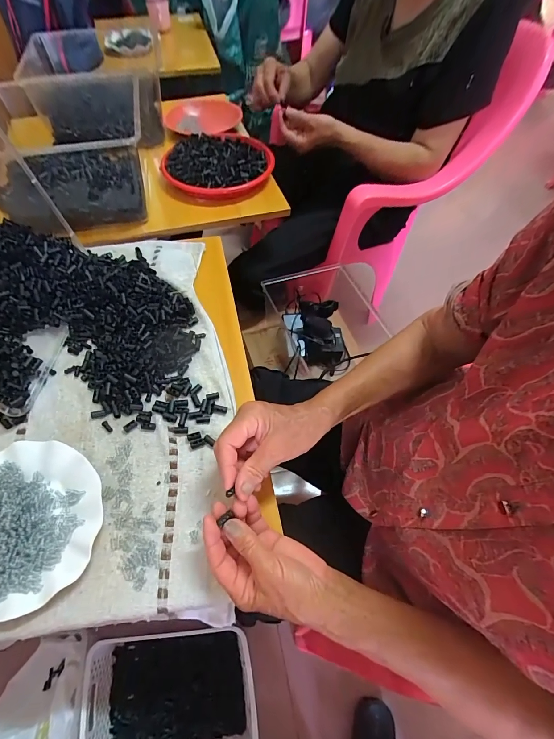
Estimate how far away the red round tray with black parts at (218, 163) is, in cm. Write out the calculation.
Opposite edges: (160, 169), (274, 162)
Physical span: about 25.6 cm
Apparent span = sqrt((274 - 160)^2 + (169 - 162)^2) = 114 px
Focal length: about 330 px
Depth = focal length * physical span / apparent span = 330 * 25.6 / 114 = 74.1 cm
